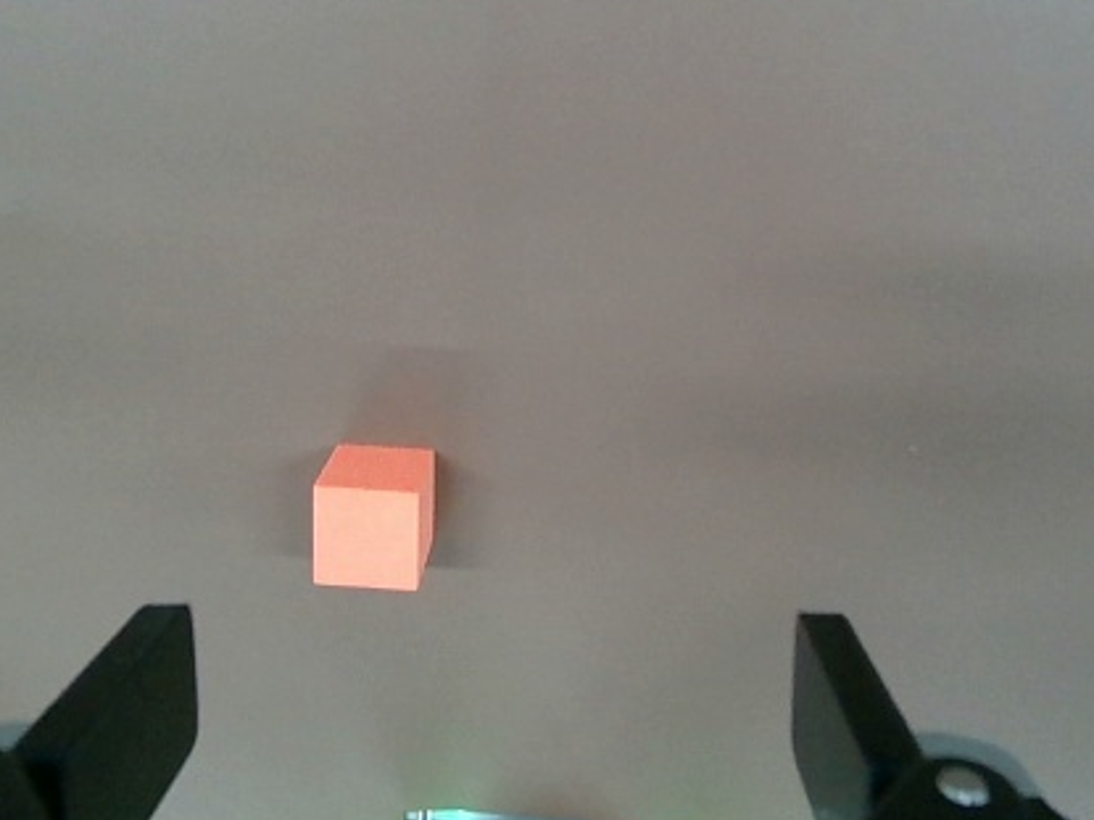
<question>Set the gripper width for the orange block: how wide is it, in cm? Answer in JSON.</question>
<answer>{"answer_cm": 6.7}</answer>
